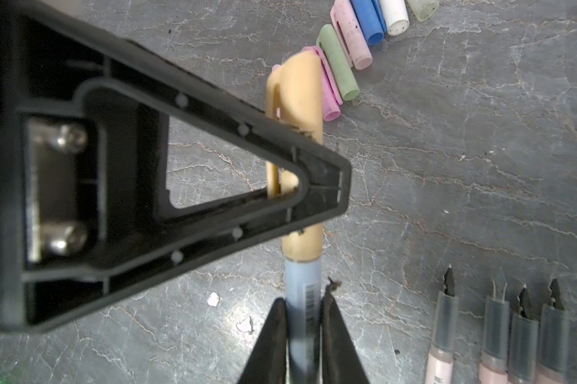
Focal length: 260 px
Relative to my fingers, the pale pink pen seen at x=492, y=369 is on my right.
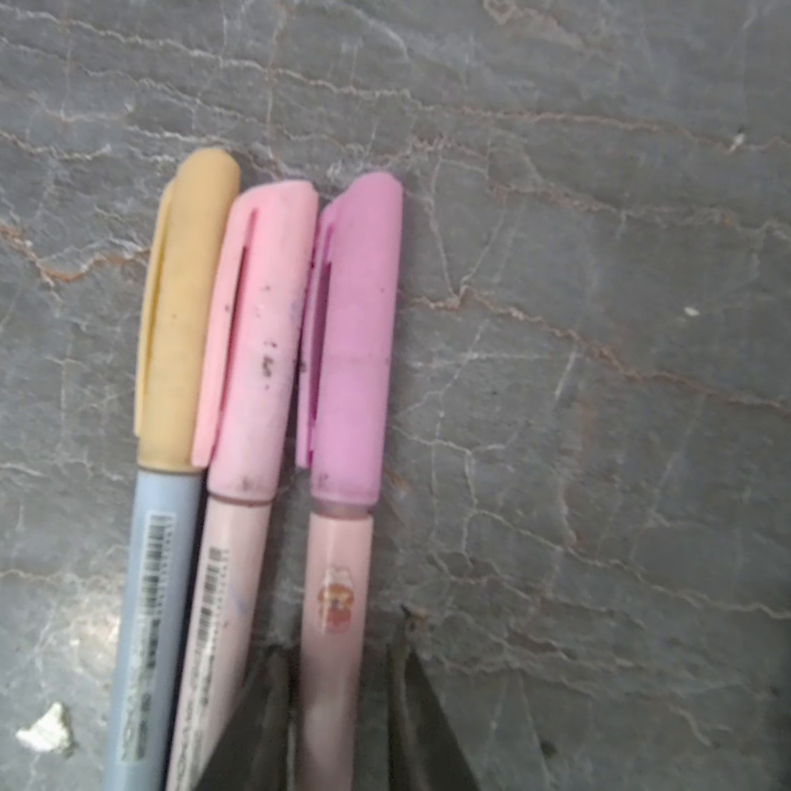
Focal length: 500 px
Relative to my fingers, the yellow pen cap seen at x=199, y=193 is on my left.
